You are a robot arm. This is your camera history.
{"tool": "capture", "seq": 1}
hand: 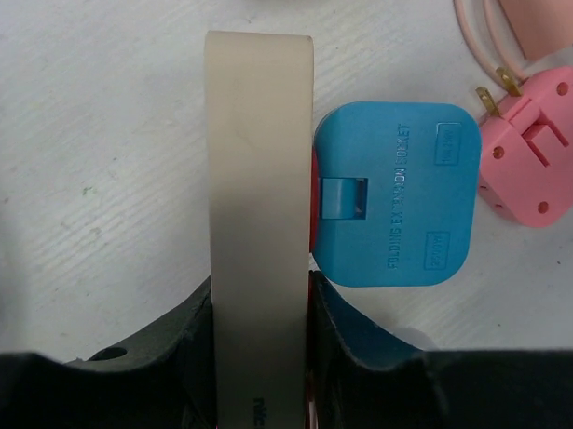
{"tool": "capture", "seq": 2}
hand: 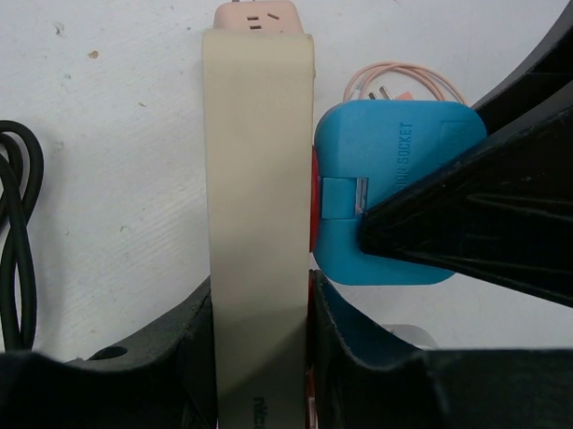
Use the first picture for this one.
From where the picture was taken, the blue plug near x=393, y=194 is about 12.3 centimetres away.
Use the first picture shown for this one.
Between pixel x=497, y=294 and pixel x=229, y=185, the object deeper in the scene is pixel x=497, y=294.
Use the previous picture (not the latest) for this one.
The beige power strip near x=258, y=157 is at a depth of 9.4 centimetres.
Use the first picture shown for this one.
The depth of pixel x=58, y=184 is 15.5 centimetres.
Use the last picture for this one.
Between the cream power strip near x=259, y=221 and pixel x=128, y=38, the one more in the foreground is the cream power strip near x=259, y=221.
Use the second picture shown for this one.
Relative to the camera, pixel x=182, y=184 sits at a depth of 25.6 centimetres.
